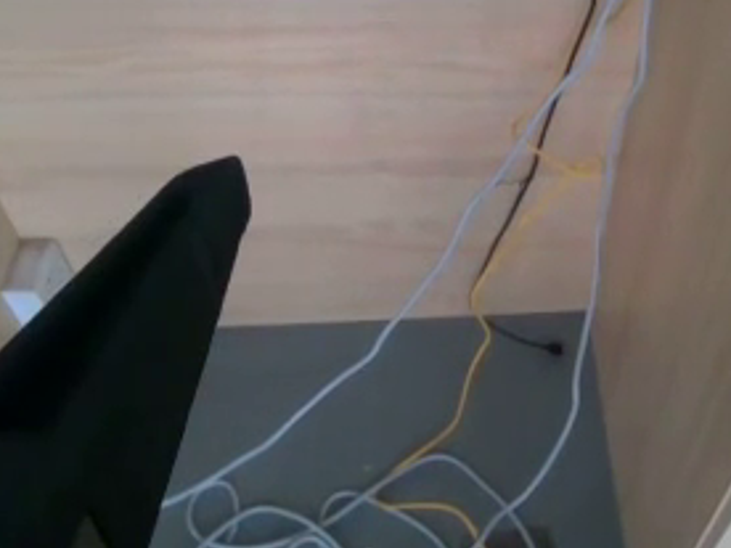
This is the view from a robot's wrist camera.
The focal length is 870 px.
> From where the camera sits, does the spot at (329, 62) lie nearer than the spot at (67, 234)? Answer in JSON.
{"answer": true}
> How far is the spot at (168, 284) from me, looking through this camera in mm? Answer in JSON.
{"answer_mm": 107}
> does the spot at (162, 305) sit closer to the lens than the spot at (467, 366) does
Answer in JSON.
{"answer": true}
